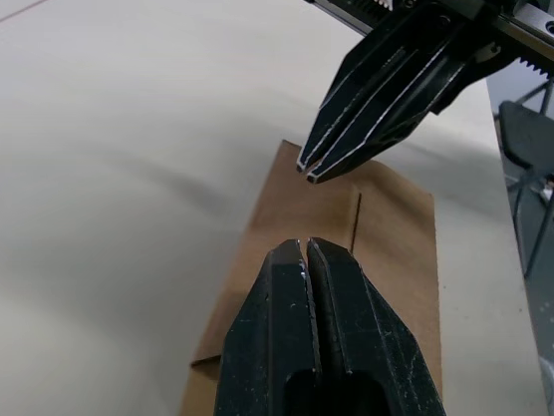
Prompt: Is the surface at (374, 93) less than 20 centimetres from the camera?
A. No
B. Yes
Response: B.

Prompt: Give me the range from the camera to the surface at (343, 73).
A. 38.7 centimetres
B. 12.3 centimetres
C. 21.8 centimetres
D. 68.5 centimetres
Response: B.

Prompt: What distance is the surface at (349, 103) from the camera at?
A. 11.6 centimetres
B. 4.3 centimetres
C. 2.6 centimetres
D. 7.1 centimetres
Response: A.

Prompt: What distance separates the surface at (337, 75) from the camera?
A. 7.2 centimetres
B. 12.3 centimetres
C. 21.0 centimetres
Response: B.

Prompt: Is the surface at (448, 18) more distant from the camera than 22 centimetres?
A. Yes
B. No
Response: B.

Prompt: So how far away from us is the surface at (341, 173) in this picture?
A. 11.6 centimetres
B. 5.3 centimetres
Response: A.

